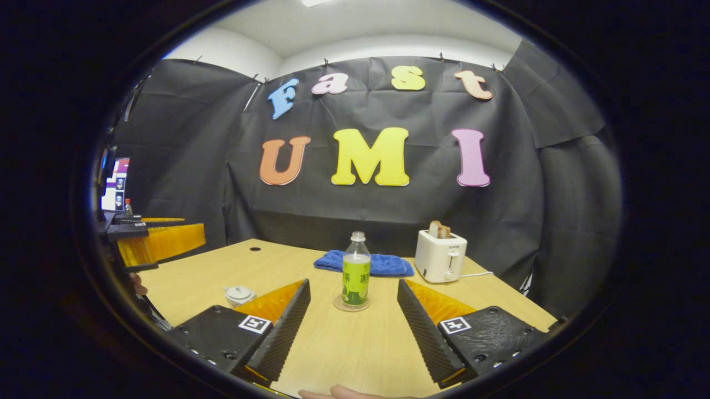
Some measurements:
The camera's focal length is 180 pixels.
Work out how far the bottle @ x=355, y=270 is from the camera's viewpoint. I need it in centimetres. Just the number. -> 34.7
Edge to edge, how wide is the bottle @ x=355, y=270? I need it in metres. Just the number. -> 0.057
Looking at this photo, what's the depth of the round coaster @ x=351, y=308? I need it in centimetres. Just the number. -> 36.1
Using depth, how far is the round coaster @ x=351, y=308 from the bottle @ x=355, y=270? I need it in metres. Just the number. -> 0.131
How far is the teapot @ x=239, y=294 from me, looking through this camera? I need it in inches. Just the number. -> 9.8
